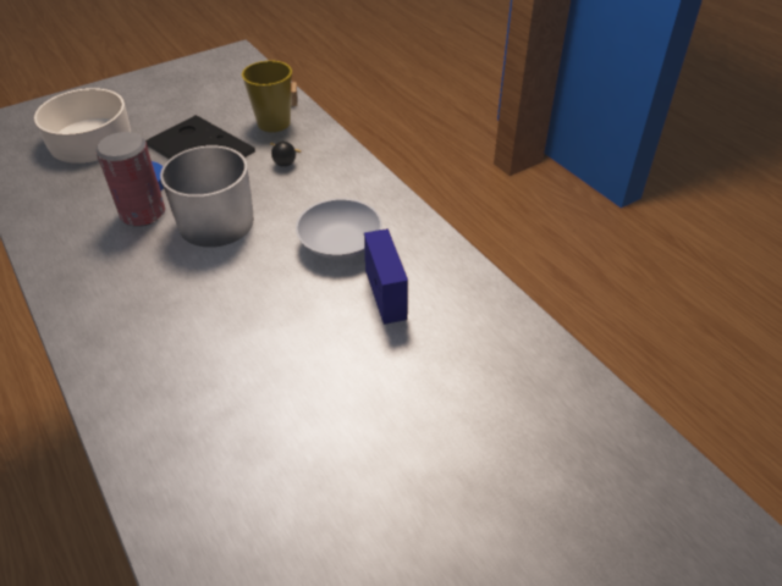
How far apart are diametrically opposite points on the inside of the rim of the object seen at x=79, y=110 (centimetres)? 13.3
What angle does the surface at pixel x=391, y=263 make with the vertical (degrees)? 90
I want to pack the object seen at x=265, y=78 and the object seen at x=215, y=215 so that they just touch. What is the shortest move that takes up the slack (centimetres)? 17.2
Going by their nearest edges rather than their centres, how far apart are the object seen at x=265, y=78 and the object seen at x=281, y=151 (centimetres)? 7.4
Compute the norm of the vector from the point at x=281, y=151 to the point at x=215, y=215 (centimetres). 19.6
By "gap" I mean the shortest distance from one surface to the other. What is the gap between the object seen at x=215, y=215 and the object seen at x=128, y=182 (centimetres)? 2.3
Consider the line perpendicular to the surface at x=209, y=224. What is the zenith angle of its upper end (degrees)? 87
